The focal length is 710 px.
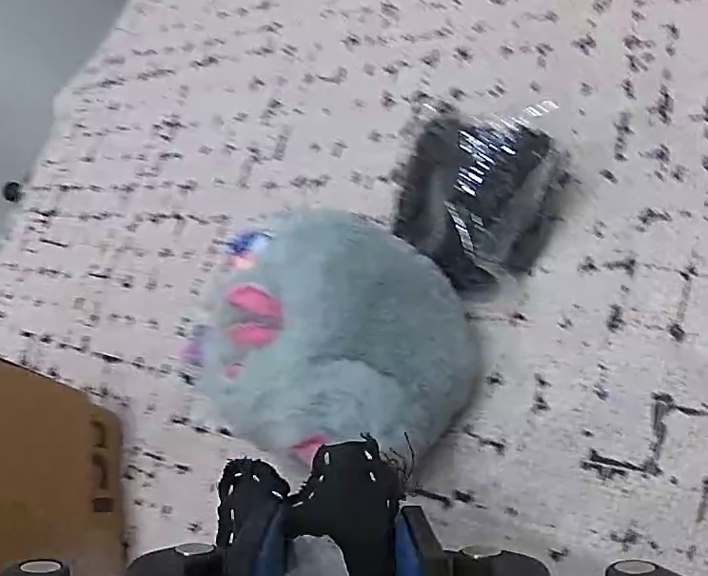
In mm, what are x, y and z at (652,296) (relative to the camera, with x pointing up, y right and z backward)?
(-1, 93, -209)

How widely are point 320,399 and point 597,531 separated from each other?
0.089m

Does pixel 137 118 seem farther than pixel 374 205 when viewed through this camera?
Yes

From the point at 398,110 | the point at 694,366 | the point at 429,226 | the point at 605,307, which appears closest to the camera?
the point at 694,366

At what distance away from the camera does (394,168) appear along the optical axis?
308 mm

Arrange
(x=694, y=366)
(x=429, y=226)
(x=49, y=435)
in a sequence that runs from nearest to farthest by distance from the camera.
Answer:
1. (x=694, y=366)
2. (x=429, y=226)
3. (x=49, y=435)

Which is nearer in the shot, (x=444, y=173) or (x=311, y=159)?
(x=444, y=173)

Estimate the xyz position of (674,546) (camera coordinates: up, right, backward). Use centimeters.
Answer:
(-6.9, 8.9, -17.3)

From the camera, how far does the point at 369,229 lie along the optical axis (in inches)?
9.08

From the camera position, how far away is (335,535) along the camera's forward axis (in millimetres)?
132

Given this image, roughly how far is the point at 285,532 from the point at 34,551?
0.176 m

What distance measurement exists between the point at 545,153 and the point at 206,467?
0.618 feet

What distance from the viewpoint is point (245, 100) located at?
392mm

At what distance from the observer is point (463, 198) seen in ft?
0.786

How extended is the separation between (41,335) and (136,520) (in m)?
0.159

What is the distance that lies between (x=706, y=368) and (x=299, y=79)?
263 mm

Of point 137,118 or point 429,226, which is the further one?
point 137,118

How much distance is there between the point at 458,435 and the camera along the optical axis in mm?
226

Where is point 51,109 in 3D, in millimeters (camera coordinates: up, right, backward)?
(392, -642, -1398)

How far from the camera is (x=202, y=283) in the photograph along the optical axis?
34.9cm

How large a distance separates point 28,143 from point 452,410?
4.617 feet

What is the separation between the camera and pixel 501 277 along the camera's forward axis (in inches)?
9.53

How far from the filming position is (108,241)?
41.4 centimetres
